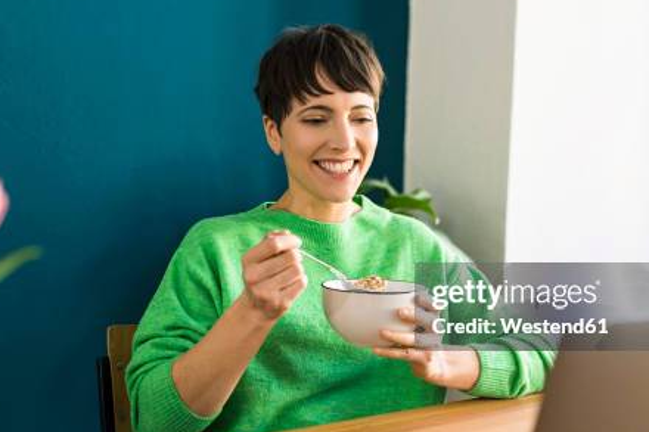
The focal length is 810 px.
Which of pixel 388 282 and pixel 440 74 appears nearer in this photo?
pixel 388 282

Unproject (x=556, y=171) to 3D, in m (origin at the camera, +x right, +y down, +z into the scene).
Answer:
(0.61, -0.12, 2.10)

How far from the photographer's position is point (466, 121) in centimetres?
211

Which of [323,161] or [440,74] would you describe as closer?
[323,161]

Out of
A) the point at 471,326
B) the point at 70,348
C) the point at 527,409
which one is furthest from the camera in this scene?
the point at 70,348

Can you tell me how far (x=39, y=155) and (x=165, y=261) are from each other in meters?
0.37

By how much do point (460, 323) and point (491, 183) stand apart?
27.4 inches

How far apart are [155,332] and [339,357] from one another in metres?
0.30

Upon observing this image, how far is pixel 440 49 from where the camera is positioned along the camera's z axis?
2169 millimetres

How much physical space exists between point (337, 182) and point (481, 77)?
34.9 inches

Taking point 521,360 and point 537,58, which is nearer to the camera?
point 521,360

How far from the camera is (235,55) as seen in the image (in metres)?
1.94

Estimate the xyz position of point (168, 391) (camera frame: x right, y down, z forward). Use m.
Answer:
(-0.21, 0.23, 1.07)

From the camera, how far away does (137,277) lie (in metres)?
1.84

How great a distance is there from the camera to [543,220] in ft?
6.86

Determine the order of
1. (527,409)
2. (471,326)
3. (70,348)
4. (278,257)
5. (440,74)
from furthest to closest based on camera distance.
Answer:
1. (440,74)
2. (70,348)
3. (471,326)
4. (527,409)
5. (278,257)

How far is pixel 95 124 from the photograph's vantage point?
177 centimetres

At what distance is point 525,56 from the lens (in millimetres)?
2011

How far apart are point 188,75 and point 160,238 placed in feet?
1.25

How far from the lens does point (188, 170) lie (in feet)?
6.19

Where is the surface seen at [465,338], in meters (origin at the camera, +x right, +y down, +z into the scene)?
(0.25, 0.22, 1.43)

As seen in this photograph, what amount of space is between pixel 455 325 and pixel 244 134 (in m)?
0.78

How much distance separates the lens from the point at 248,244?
52.1 inches
